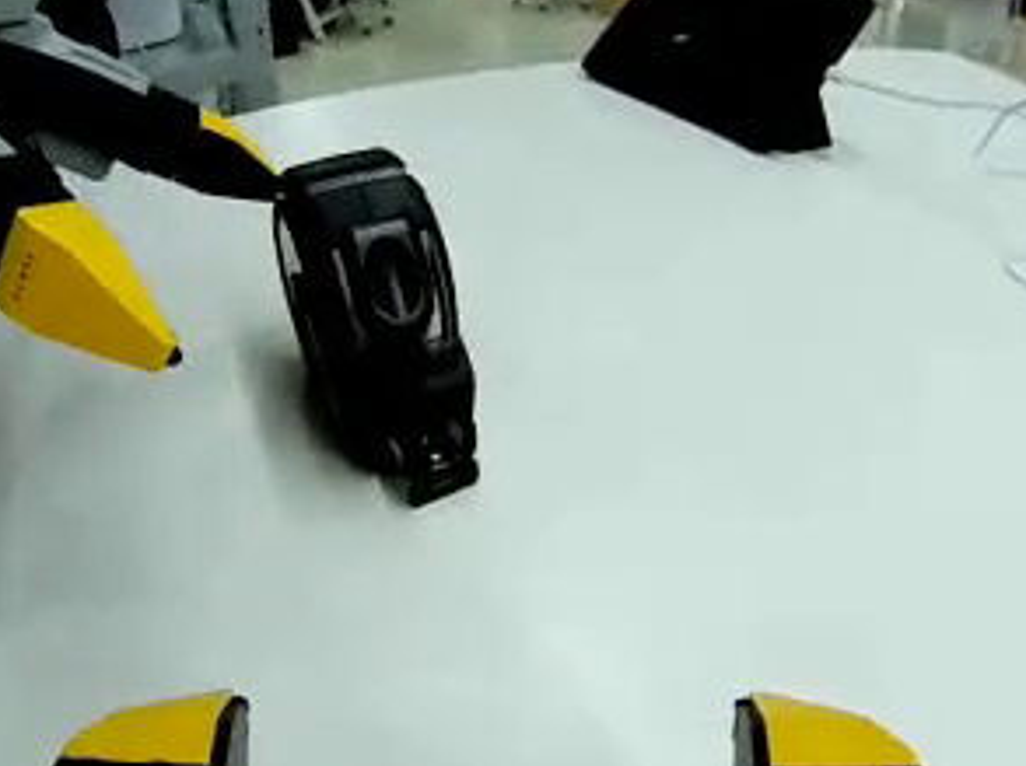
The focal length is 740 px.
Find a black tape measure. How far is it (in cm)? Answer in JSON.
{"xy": [355, 225], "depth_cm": 21.9}
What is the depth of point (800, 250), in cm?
35.4
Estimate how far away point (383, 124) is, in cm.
53.0
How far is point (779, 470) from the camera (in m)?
0.233
